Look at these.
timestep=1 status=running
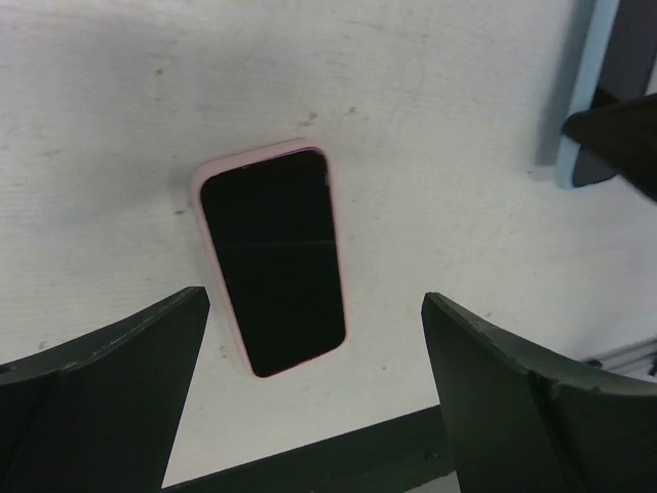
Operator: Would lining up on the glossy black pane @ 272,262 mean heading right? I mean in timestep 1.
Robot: Nope.
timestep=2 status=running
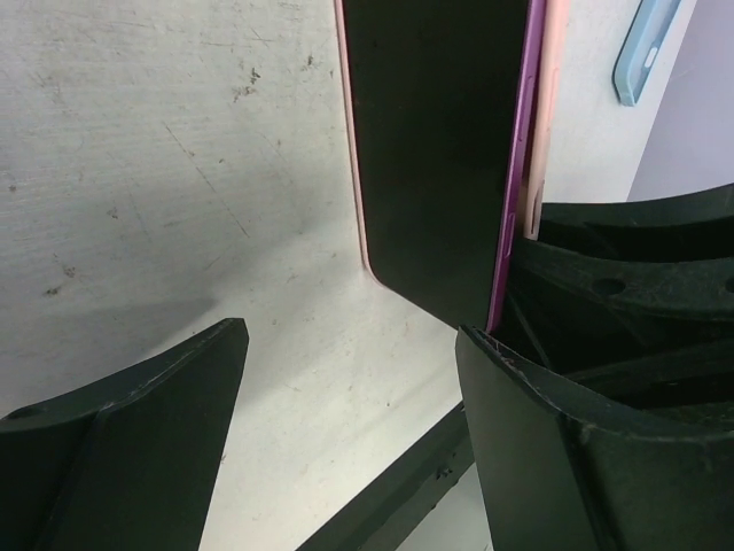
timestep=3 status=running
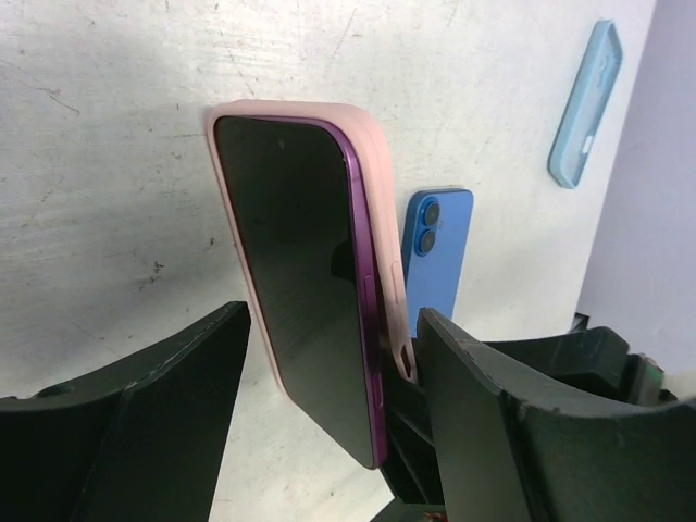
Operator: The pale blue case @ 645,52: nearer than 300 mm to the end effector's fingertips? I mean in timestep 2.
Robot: Nope.
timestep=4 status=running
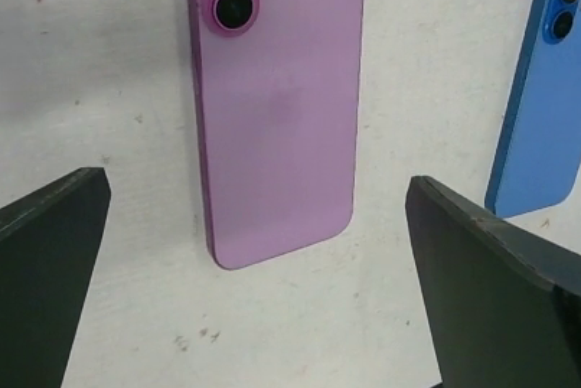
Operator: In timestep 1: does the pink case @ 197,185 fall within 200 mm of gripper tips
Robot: Yep.
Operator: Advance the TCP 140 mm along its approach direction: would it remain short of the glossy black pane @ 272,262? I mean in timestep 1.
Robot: Nope.
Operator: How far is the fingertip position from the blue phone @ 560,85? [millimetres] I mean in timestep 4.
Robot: About 228 mm.
